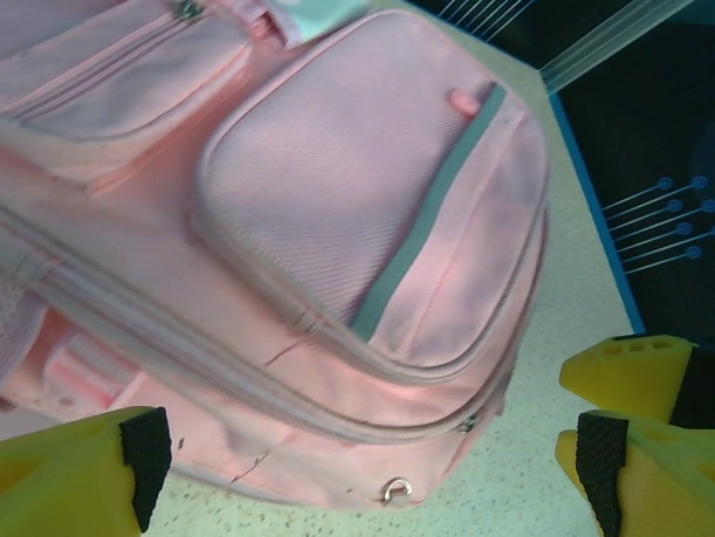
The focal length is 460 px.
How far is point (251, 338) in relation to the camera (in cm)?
17.6

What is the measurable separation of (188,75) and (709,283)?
72.5 centimetres

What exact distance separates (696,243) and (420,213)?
62.1cm

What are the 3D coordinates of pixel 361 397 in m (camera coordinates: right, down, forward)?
(0.001, 0.052, 0.184)

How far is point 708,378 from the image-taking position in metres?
0.221

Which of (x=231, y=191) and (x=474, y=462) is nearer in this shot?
(x=231, y=191)

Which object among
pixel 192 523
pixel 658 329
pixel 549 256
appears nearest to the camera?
pixel 192 523

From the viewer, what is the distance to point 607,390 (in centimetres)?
24.3

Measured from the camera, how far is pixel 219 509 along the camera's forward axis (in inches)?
9.79

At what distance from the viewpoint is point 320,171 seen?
0.198 metres

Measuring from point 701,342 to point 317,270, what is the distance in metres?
0.202

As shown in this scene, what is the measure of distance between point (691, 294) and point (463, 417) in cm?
61.5

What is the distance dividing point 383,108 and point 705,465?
0.702 feet

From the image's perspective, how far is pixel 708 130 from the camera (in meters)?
0.630

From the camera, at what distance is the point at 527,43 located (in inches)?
28.53

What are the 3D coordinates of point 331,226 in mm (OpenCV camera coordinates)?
(-11, -17, 188)

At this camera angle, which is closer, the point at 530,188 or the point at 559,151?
the point at 530,188

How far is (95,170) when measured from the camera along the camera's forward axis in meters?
0.167

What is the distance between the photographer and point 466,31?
26.40 inches

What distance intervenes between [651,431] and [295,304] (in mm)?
115

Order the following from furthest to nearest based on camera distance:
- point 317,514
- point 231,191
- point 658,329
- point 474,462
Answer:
point 658,329 > point 474,462 > point 317,514 > point 231,191

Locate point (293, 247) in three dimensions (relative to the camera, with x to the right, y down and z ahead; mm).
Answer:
(-24, -8, 173)

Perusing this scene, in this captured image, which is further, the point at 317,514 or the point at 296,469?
the point at 317,514
